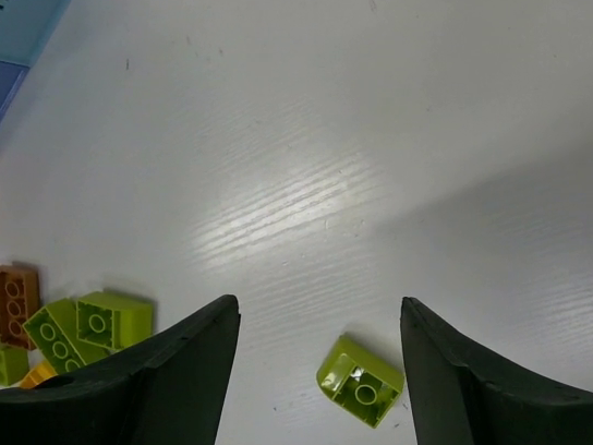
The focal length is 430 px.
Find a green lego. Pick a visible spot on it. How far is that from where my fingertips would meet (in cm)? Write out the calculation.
Where the fingertips would meet: pixel (317, 306), depth ≈ 14.9 cm
Green lego: pixel (354, 379), depth ≈ 26.0 cm
Forward = object depth − fingertip depth = 26.0 − 14.9 = 11.1 cm
Right of the fingertips ≈ 1.8 cm
Down from the fingertips ≈ 5.9 cm
Straight-line distance = √(forward² + right² + down²) = √(11.1² + 1.8² + 5.9²) = 12.7 cm
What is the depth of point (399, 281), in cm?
25.5
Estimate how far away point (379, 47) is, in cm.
23.2
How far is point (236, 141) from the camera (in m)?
0.26
